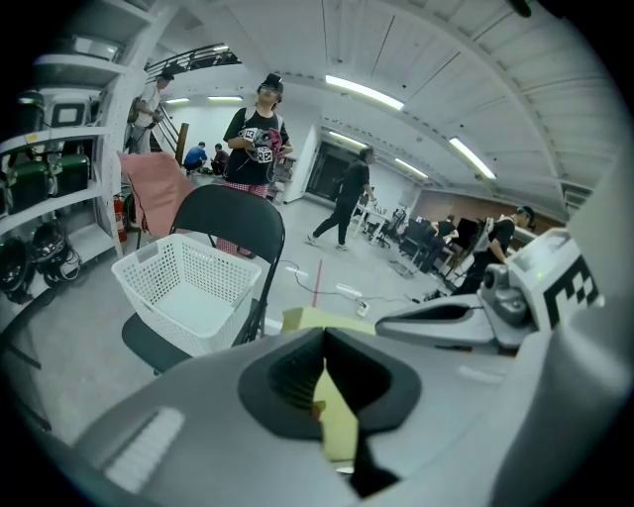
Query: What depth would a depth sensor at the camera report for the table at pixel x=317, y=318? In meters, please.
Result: 0.56m.
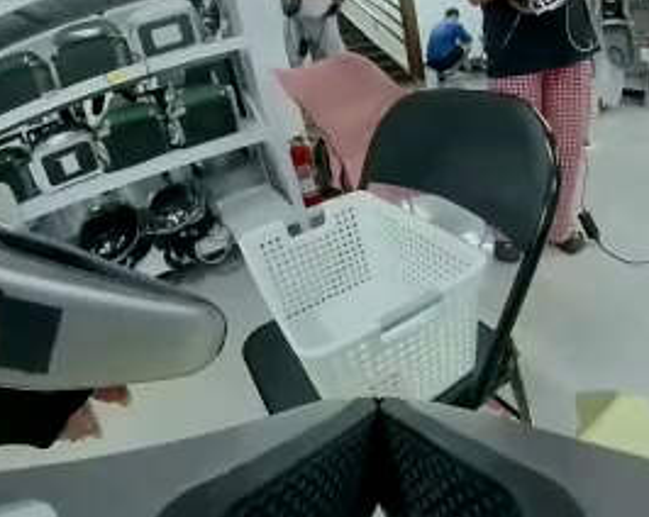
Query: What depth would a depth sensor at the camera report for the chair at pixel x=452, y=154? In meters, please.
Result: 0.54m.
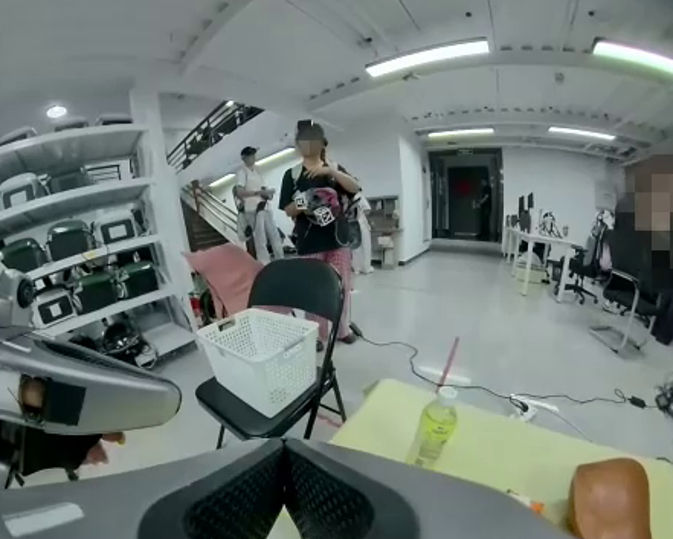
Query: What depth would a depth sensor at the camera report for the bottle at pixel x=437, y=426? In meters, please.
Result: 0.32m.
